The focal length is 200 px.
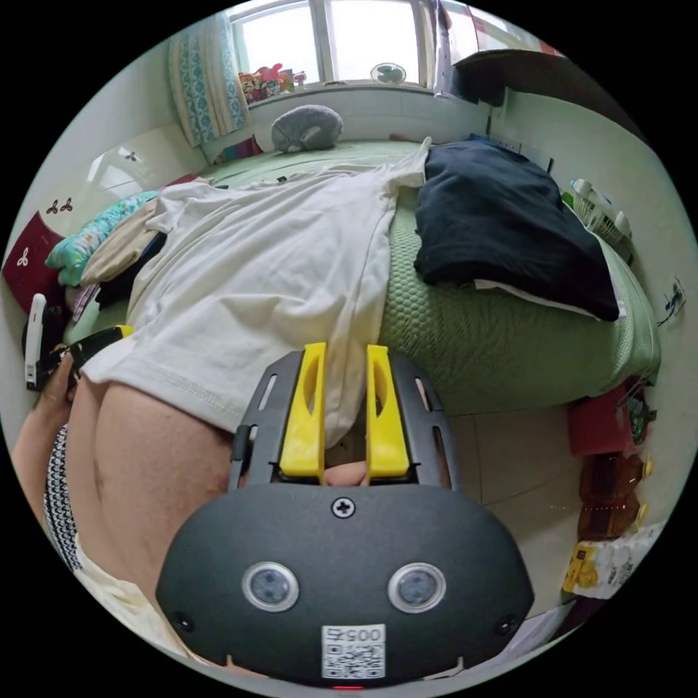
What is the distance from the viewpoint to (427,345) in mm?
203

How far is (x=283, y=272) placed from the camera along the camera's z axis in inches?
9.32

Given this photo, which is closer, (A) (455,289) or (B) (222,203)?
(A) (455,289)

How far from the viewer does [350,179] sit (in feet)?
1.343

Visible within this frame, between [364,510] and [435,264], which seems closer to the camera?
[364,510]

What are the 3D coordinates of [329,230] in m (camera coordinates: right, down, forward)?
(-0.032, -0.184, 0.272)

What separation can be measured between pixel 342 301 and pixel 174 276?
13.98 inches

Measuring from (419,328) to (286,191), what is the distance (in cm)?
48.2

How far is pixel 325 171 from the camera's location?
0.443m

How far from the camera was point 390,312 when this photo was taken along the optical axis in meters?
0.207

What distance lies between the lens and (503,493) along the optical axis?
0.511 meters

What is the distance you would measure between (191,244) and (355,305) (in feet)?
1.392

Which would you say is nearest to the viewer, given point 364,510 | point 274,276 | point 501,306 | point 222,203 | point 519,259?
point 364,510

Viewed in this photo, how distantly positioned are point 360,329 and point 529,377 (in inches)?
8.83

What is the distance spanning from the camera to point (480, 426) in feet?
2.124

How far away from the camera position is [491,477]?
1.809 ft

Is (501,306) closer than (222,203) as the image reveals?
Yes

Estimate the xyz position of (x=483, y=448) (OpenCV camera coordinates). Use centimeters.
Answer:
(48.9, 35.2, 60.6)

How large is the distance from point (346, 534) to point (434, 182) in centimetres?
35.7

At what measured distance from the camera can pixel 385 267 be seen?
21.7 cm

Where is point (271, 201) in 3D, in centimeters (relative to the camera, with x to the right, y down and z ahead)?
(-18.5, -35.6, 37.8)

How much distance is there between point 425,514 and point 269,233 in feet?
1.231

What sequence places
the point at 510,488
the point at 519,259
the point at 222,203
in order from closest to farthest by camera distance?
the point at 519,259 < the point at 222,203 < the point at 510,488
